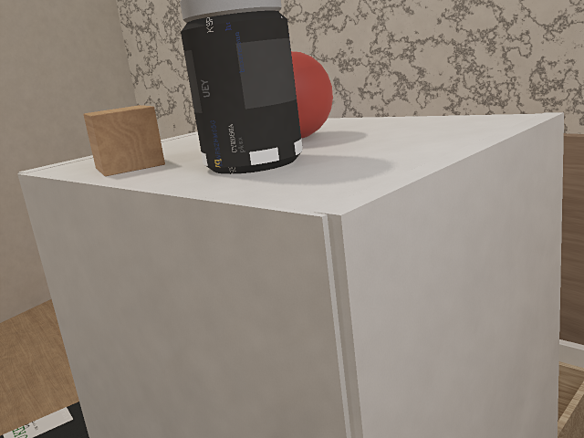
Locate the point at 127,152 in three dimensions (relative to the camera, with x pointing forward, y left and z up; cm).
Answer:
(41.2, 12.5, 5.0)

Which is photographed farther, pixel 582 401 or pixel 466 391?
pixel 582 401

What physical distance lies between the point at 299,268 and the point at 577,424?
582 mm

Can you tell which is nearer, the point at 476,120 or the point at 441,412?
the point at 441,412

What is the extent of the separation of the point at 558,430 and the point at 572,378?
0.136 metres

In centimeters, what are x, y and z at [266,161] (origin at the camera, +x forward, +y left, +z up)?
(34.8, 1.6, 3.7)

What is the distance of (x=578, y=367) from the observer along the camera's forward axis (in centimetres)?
72.6

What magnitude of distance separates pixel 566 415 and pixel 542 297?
287 millimetres

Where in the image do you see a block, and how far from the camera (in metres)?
(124, 140), 0.409 metres

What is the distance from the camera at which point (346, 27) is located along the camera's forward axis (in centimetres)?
331.8

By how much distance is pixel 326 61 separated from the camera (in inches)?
136.22

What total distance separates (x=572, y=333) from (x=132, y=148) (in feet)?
2.514

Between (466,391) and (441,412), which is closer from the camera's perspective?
(441,412)

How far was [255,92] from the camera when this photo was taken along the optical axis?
33.5 cm

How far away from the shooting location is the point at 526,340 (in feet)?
1.393

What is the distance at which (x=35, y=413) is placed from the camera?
8.496 feet

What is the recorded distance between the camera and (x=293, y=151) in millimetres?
359

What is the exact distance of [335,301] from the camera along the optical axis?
0.830 ft
